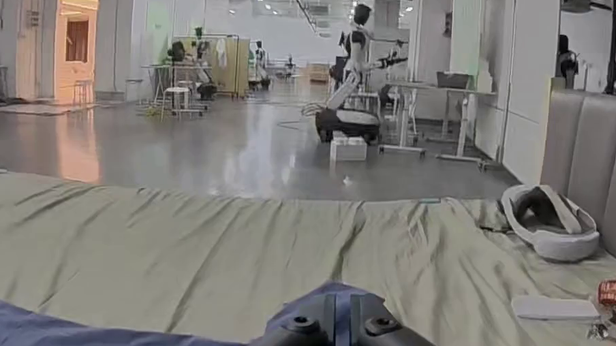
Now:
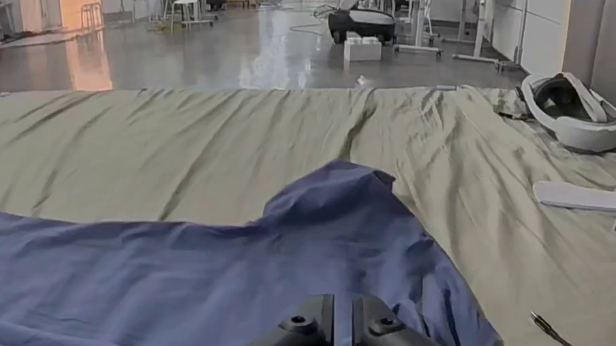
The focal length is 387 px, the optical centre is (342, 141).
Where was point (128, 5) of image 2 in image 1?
[120, 85]
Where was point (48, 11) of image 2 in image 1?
[42, 81]
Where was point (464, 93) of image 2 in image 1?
[447, 206]
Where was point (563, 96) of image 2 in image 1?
[541, 208]
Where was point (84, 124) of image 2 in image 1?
[85, 220]
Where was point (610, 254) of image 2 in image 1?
out of view
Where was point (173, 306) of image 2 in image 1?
out of view
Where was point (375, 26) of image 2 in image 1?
[361, 126]
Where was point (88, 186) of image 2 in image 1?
[94, 289]
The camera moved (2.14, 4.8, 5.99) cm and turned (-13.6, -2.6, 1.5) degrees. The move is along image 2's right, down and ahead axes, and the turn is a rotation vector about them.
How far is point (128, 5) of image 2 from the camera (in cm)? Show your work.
In image 1: (120, 85)
Lens distortion: too large to triangulate
Depth by eye ≈ 595.1 cm
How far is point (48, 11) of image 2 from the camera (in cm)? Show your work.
In image 1: (42, 81)
Lens distortion: too large to triangulate
Depth by eye ≈ 565.8 cm
